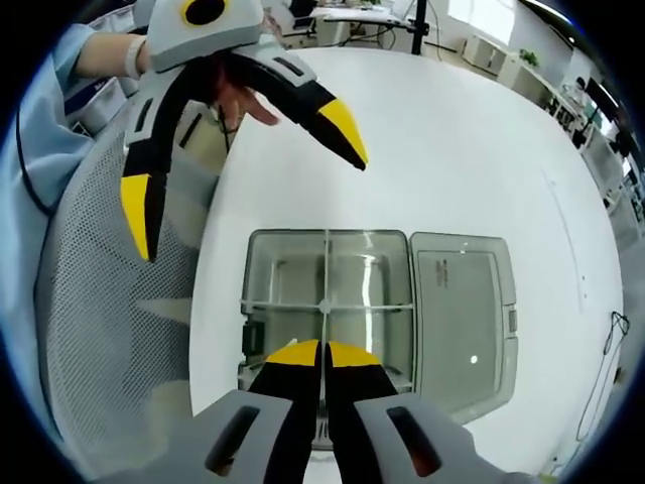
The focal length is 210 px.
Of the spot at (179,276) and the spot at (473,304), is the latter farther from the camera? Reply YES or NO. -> NO
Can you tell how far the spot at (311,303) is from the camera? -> about 17.6 centimeters
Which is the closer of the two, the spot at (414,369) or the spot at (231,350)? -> the spot at (414,369)
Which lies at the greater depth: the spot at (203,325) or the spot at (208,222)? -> the spot at (208,222)
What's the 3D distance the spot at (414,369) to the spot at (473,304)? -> about 7.9 centimeters
